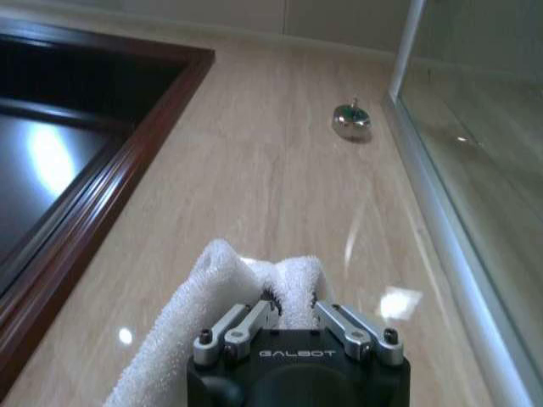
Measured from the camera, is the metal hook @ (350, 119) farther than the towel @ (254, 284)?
yes
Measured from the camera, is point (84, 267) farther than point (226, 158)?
no
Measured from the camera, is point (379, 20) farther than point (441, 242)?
yes
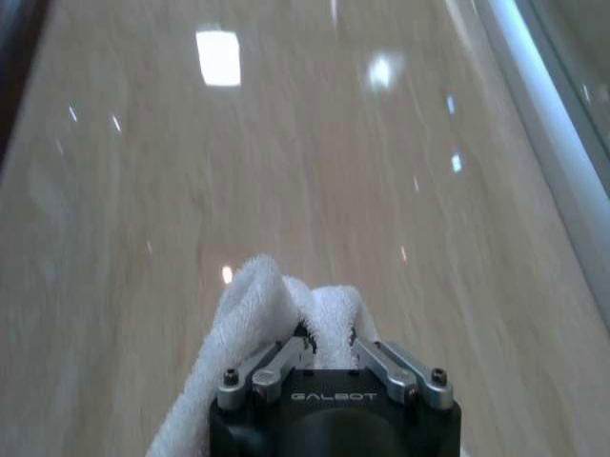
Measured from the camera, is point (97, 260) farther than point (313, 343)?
yes
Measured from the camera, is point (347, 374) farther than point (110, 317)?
no
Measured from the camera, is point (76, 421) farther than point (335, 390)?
yes
